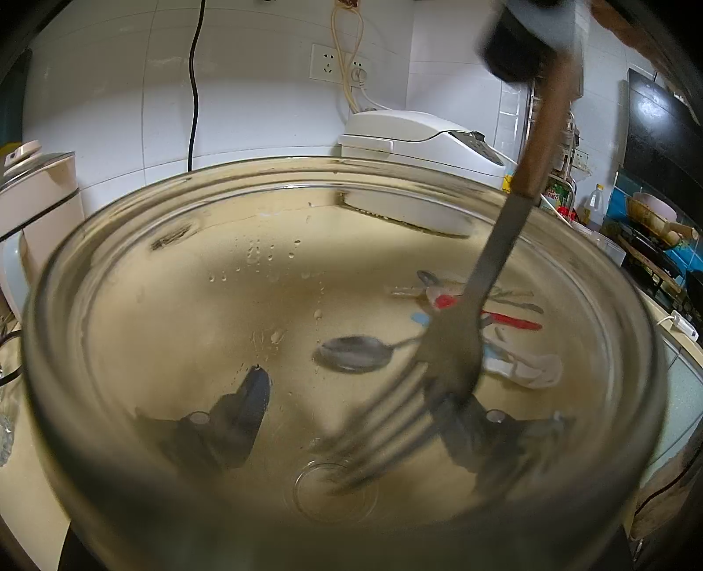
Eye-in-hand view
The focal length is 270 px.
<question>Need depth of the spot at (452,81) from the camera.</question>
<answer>~52.2 cm</answer>
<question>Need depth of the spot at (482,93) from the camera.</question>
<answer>~48.7 cm</answer>
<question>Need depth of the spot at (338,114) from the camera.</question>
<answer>~52.1 cm</answer>
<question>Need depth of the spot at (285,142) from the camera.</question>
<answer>~47.6 cm</answer>
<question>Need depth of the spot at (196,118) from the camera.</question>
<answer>~30.0 cm</answer>
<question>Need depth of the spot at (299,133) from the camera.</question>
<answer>~48.5 cm</answer>
